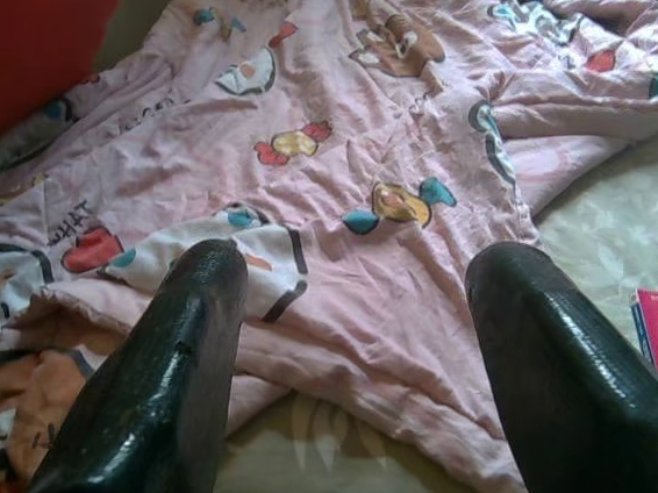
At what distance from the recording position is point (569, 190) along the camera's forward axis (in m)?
0.587

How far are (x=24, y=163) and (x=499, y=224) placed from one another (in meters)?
0.660

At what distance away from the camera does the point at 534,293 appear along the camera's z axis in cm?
7.6

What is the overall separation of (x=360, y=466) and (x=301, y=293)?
152 mm

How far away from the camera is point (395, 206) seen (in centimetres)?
51.0

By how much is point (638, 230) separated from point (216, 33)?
76.0 cm

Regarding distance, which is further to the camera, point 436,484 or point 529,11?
point 529,11

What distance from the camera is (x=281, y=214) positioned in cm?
51.3

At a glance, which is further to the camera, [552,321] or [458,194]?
[458,194]

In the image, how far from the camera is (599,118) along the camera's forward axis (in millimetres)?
611

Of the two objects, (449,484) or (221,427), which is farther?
(449,484)

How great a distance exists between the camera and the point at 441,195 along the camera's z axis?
1.732ft

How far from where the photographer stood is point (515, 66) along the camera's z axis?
789 mm

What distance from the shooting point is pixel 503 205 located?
0.503m

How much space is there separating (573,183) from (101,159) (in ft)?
1.992

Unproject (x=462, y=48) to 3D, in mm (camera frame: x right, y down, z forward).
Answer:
(237, -355, 834)

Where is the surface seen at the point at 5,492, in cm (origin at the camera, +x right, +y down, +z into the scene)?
(-24.2, 18.4, 34.4)

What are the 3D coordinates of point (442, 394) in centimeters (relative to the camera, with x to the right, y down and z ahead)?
(9.0, 12.0, 37.8)

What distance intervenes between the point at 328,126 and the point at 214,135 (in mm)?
165

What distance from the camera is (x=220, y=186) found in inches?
23.54

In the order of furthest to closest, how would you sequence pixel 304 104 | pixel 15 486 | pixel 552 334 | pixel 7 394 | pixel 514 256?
pixel 304 104 > pixel 7 394 > pixel 15 486 > pixel 514 256 > pixel 552 334

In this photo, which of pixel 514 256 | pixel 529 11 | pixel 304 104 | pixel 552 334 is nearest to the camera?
pixel 552 334

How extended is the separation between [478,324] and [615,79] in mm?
690
